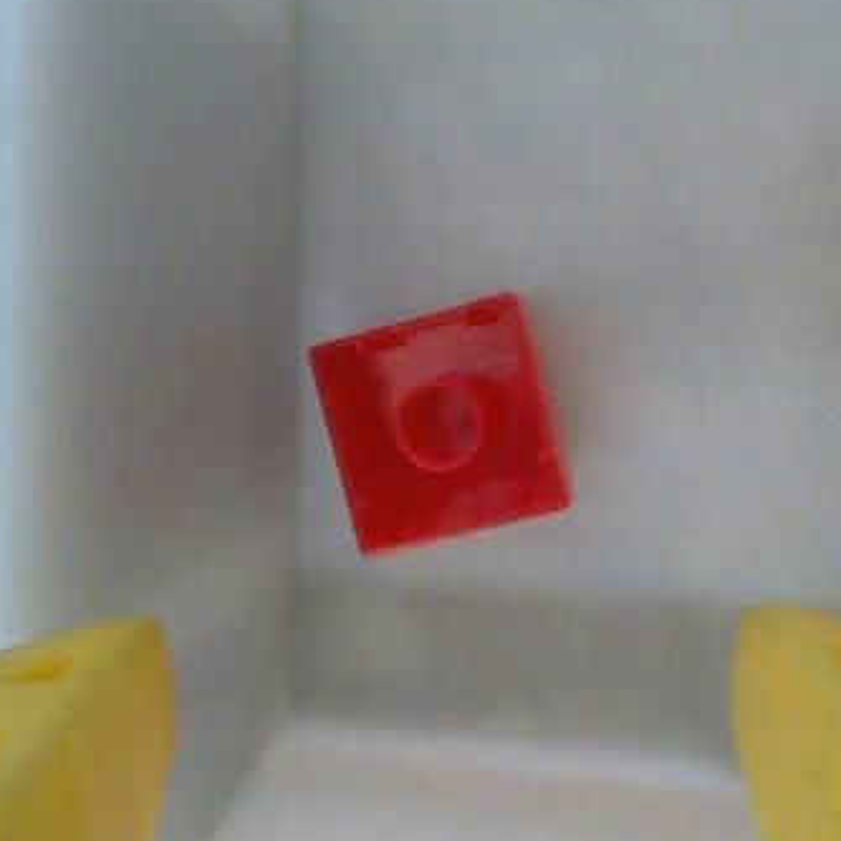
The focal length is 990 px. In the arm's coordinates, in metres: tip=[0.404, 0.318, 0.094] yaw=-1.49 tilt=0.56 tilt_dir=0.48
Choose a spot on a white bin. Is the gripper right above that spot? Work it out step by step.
White bin: at (589, 59)
Spot straight below the gripper: (553, 528)
Error right in the image ≈ 0.009 m
Error up in the image ≈ 0.077 m
Image right, in the arm's axes = (cos(yaw), sin(yaw)) = (cos(-1.49), sin(-1.49)) = (0.081, -0.997)
Image up, in the arm's axes = (-sin(yaw), cos(yaw)) = (0.997, 0.081)
Move = error right × image right + error up × image up = 0.009 × (0.081, -0.997) + 0.077 × (0.997, 0.081) = (0.077, -0.003) m
Target = tip + move = (0.404, 0.318) + (0.077, -0.003) = (0.481, 0.315) m
Length of the move = √(0.077² + (-0.003)²) = 0.077 m
Lined up (within 0.02 m)? 0.077 ≥ 0.02, so no
